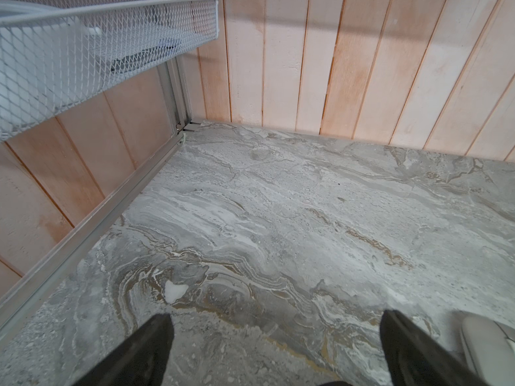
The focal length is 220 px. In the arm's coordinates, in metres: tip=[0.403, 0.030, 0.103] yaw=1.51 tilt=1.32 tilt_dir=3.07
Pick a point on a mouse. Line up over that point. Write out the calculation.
Mouse: at (506, 360)
Where the gripper would land: (270, 375)
Offset right in the image ~ 0.181 m
Offset up in the image ~ 0.011 m
Image right, in the arm's axes = (cos(yaw), sin(yaw)) = (cos(1.51), sin(1.51)) = (0.061, 0.998)
Image up, in the arm's axes = (-sin(yaw), cos(yaw)) = (-0.998, 0.061)
Move = offset right * image right + offset up * image up = 0.181 * (0.061, 0.998) + 0.011 * (-0.998, 0.061) = (0.000, 0.181) m
Target = tip + move = (0.403, 0.030) + (0.000, 0.181) = (0.403, 0.211) m
Distance to move = sqrt(0.000**2 + 0.181**2) = 0.181 m
Lined up before moving (within 0.02 m)? 0.181 >= 0.02, so no
